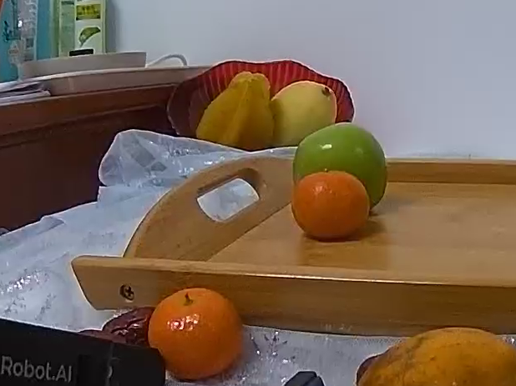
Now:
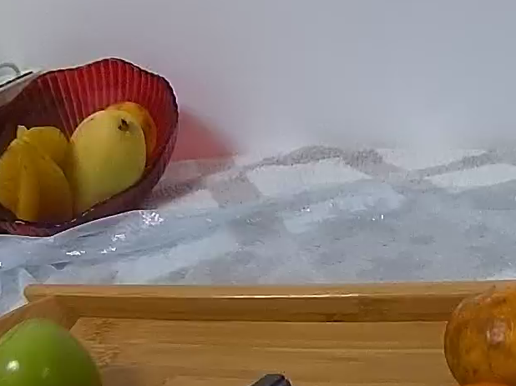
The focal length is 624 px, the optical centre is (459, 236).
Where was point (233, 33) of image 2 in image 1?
[393, 59]
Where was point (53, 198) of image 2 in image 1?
[255, 134]
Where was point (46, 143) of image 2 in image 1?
[264, 89]
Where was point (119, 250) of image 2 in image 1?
hidden
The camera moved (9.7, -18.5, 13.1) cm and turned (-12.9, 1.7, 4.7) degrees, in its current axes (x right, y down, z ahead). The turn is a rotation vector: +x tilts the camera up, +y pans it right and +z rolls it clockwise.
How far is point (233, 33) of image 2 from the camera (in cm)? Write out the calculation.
Same point in image 1: (393, 59)
Lens distortion: too large to triangulate
Estimated depth ~ 58.3 cm
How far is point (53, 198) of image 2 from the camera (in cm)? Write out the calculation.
Same point in image 1: (255, 134)
Lens distortion: too large to triangulate
Estimated depth ~ 43.2 cm
